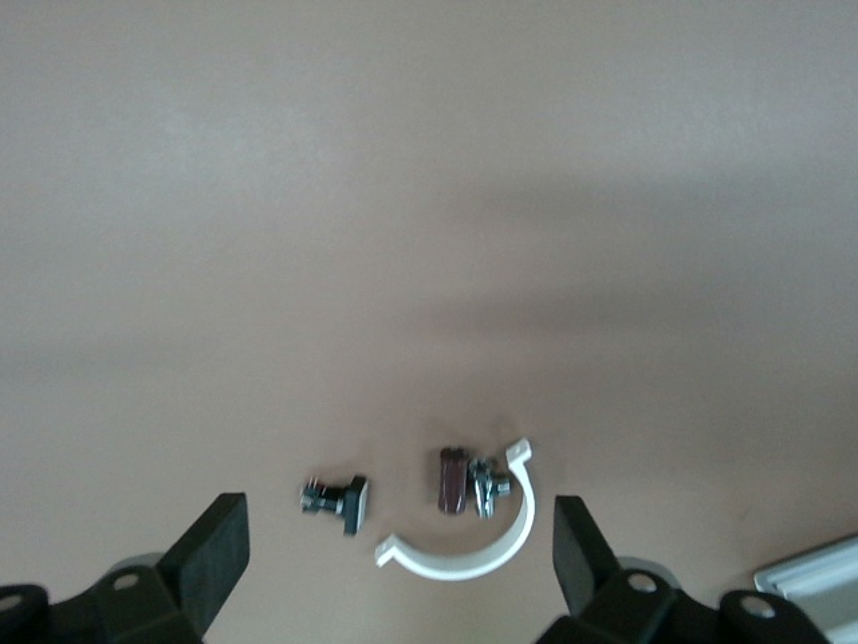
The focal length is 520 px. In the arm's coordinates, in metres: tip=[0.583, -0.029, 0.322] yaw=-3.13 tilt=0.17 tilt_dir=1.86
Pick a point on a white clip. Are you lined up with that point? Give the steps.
White clip: at (464, 568)
Spot straight below the gripper: (405, 308)
Error right in the image: about 0.053 m
Error up in the image: about -0.283 m
Image right, in the arm's axes = (cos(yaw), sin(yaw)) = (cos(-3.13), sin(-3.13)) = (-1.000, -0.012)
Image up, in the arm's axes = (-sin(yaw), cos(yaw)) = (0.012, -1.000)
Move = error right * image right + error up * image up = 0.053 * (-1.000, -0.012) + (-0.283) * (0.012, -1.000) = (-0.056, 0.282) m
Goal = tip + move = (0.583, -0.029) + (-0.056, 0.282) = (0.527, 0.253) m
Length of the move = sqrt((-0.056)^2 + 0.282^2) = 0.288 m
Lined up (within 0.02 m)? 0.288 >= 0.02, so no
